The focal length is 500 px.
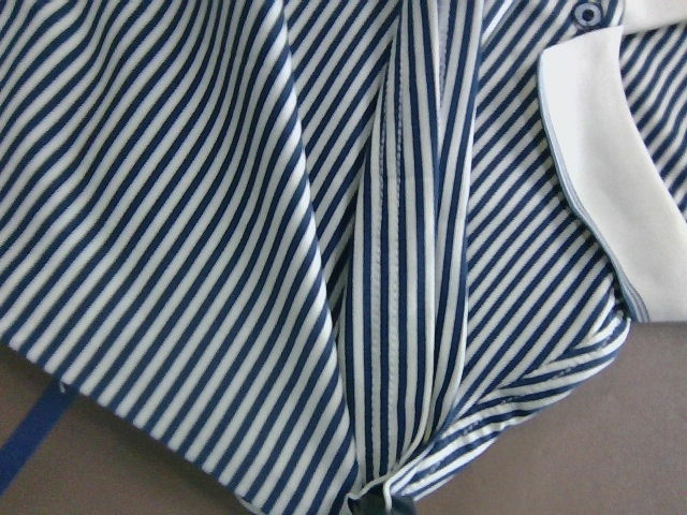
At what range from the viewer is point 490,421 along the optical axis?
0.18 metres

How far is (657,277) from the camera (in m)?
0.19

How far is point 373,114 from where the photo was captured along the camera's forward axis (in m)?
0.19

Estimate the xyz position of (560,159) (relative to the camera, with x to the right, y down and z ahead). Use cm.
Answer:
(8.2, -3.7, 19.0)

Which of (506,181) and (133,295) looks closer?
(133,295)

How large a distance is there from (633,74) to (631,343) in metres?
0.11

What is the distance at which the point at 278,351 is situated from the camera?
0.560 feet

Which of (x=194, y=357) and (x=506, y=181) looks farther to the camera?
(x=506, y=181)

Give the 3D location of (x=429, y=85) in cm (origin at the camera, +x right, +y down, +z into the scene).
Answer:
(3.1, -6.2, 18.0)

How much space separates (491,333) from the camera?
0.19m

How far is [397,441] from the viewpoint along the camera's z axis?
16.7cm

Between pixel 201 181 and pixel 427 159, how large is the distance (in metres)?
0.08

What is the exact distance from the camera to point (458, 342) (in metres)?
0.17

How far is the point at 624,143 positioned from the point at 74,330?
0.703ft

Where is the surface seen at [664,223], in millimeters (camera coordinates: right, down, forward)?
(123, -12, 190)

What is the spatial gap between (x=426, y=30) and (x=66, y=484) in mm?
206

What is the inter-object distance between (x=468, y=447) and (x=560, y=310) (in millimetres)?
62

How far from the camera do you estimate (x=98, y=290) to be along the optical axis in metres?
0.17

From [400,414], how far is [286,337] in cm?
4.7

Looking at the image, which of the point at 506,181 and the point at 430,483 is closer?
the point at 430,483

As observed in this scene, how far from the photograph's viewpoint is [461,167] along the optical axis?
0.18 meters
